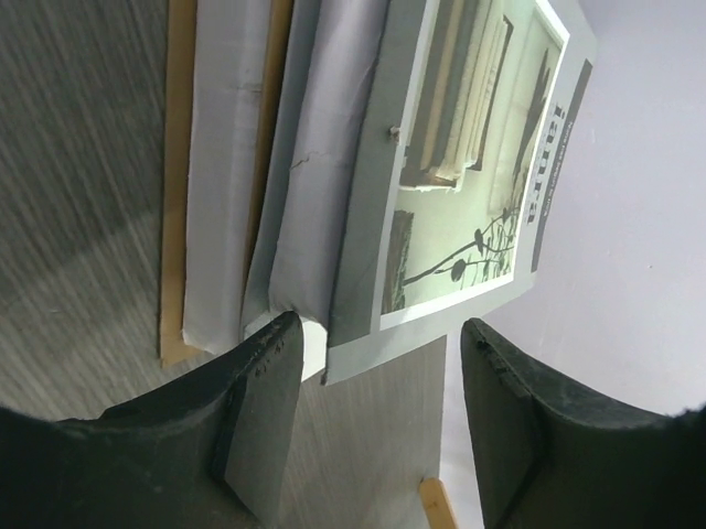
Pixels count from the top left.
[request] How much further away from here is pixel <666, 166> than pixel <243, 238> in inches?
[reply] 5.6
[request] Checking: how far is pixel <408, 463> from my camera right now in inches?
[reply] 19.1
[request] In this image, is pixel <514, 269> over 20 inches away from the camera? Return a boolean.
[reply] false
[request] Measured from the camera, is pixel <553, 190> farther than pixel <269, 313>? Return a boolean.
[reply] true
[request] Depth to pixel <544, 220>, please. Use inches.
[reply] 11.5
